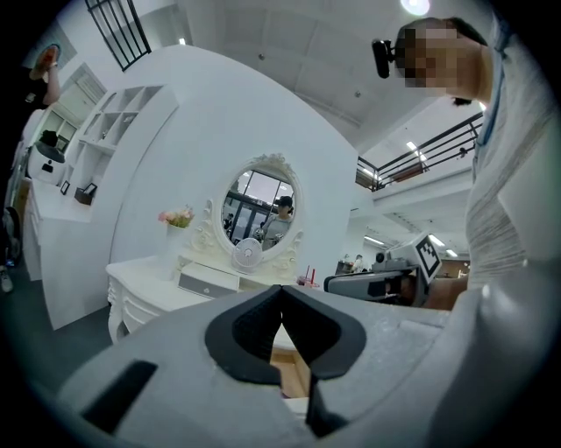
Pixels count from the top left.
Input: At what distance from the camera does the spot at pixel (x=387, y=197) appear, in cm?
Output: 251.8
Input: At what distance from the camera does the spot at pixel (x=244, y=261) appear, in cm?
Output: 66.3
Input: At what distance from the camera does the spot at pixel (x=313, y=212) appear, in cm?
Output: 87.2
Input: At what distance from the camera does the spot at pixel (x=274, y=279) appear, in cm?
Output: 73.3
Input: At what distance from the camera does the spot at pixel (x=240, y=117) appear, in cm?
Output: 84.6
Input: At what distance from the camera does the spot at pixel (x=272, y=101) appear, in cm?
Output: 91.6
